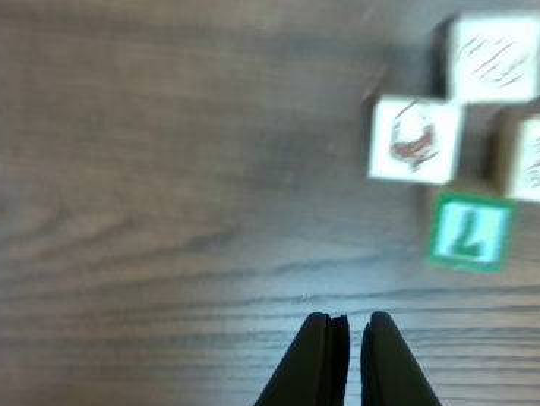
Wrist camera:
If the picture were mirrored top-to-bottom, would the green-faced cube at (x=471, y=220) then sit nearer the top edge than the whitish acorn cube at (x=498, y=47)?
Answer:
yes
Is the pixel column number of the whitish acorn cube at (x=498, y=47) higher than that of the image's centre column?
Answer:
yes
